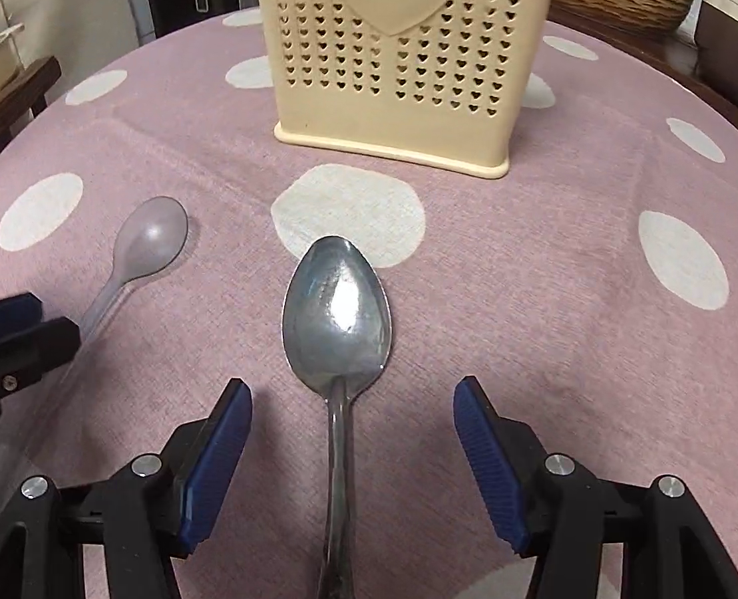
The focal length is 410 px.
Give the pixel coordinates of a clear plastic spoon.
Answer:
[152, 240]

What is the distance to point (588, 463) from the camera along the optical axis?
0.382ft

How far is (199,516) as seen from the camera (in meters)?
0.069

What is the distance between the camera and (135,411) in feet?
0.404

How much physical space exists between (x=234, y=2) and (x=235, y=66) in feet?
1.622

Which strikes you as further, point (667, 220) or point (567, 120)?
point (567, 120)

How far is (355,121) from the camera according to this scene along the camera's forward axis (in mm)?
197

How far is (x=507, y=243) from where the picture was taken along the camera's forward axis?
0.567 feet

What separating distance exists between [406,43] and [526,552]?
7.35 inches

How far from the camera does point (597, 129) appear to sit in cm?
24.4

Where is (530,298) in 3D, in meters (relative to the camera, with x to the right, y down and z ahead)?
(0.065, 0.000, 0.156)

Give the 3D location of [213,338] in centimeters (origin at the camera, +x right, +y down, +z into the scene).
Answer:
(-5.6, 1.4, 14.2)

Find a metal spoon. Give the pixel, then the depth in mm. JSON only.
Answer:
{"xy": [338, 310], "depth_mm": 133}

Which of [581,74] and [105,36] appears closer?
[581,74]

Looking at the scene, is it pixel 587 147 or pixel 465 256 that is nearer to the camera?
pixel 465 256

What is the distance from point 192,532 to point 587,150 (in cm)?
27.6

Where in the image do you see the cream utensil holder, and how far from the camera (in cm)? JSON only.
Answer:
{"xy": [396, 10], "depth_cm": 14.1}

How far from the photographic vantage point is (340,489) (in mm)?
111

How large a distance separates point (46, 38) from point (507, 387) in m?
1.020

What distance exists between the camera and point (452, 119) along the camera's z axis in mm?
182
